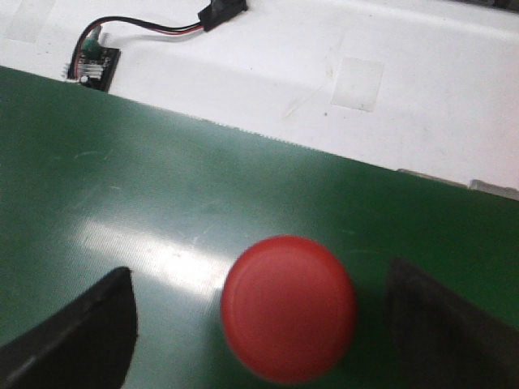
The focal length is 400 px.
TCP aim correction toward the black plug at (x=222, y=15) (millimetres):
32 left, 85 up
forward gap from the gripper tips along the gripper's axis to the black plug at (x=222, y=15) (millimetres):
243
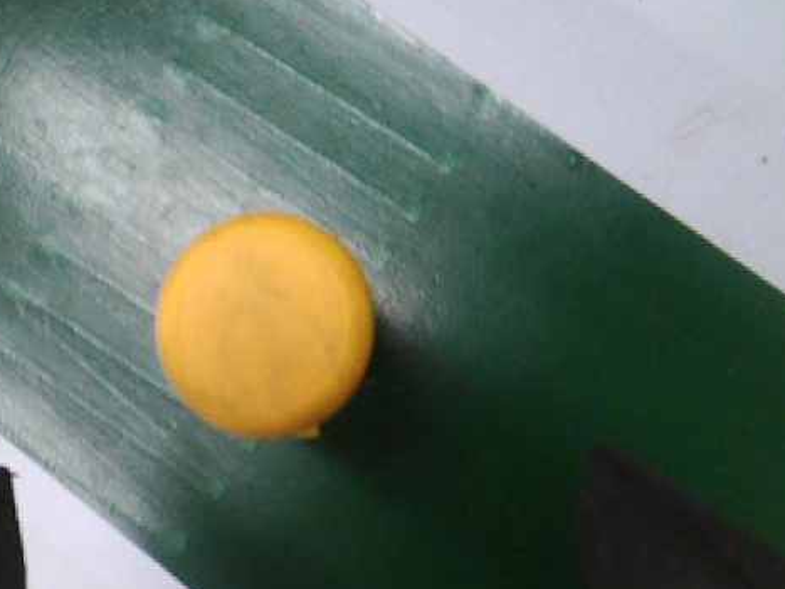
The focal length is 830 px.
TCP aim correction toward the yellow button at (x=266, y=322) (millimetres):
7 left, 19 up
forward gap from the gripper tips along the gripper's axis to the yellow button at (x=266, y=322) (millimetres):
28
